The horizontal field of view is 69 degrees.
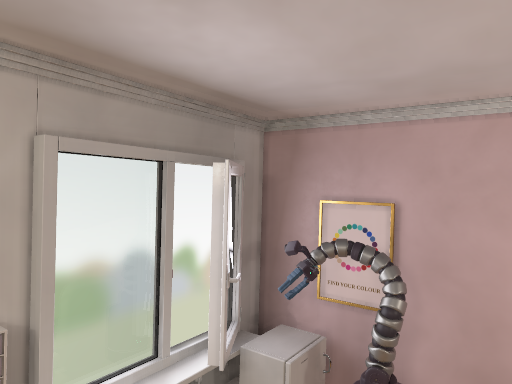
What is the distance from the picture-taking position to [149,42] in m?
1.150

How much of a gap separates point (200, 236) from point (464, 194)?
1.348 meters

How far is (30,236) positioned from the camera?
1.303 meters

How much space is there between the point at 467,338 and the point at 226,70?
1.668m

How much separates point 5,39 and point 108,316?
3.585 feet

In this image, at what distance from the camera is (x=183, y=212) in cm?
189.1

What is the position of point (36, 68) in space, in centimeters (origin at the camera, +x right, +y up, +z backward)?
(-76.9, 43.3, -129.4)

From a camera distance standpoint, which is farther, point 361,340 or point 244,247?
point 244,247

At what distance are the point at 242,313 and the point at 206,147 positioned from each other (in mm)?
1076

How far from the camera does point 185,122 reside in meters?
1.892

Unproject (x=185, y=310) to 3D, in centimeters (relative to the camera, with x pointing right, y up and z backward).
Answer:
(-36.7, -61.7, -192.3)

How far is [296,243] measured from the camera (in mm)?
1791

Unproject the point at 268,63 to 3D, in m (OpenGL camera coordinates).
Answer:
(0.044, 0.457, -1.312)

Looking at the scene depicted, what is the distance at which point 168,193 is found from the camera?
171.6cm

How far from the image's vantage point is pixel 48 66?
131.3 cm

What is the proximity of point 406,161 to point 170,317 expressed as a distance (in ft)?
4.692

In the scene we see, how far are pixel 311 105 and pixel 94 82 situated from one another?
3.445 feet

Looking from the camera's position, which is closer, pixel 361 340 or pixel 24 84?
pixel 24 84

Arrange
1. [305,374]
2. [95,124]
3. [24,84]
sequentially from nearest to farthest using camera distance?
[24,84]
[95,124]
[305,374]

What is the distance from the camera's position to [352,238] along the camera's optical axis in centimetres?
210.1

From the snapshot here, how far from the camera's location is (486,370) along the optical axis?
1.732 m

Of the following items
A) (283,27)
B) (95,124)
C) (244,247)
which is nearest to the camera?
(283,27)

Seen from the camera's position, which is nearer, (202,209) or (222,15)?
(222,15)
